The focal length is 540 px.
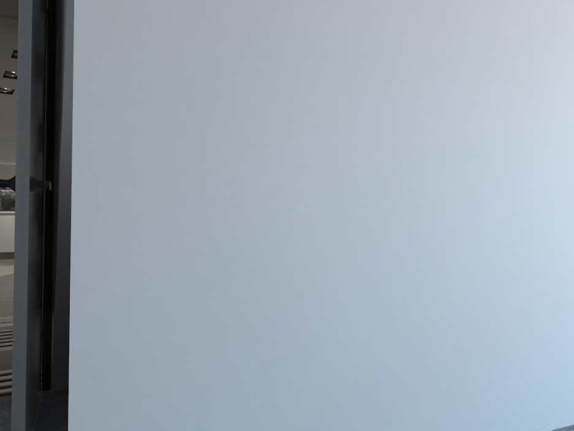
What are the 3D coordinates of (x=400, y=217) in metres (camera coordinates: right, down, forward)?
(0.38, 0.01, 1.80)

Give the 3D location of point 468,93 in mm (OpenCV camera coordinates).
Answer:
(668, -449, 1911)

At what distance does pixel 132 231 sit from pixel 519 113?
147cm

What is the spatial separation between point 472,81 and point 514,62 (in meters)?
0.24

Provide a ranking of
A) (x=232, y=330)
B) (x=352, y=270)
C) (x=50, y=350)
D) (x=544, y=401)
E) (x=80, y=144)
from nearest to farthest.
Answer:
1. (x=80, y=144)
2. (x=232, y=330)
3. (x=352, y=270)
4. (x=544, y=401)
5. (x=50, y=350)

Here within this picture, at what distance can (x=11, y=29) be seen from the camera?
197 inches

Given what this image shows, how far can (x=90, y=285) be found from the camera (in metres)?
1.46

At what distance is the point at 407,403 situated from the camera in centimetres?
180

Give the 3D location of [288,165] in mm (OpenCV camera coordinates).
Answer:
(5, -154, 1655)

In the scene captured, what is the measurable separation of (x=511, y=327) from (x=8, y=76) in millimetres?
6648

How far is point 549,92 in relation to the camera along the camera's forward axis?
206 cm

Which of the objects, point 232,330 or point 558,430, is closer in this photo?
point 232,330

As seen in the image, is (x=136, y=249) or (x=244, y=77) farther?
(x=244, y=77)

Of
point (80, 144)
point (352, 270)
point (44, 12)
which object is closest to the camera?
point (80, 144)

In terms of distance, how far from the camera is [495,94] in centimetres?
196

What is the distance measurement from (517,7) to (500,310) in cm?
118

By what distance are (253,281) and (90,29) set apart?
0.80 m

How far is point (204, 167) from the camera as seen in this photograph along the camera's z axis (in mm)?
1563

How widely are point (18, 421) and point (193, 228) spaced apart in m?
0.99

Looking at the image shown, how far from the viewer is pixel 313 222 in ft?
5.53

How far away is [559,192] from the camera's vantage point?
2.08m

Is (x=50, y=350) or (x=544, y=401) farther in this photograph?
(x=50, y=350)

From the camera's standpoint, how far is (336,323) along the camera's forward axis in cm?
171
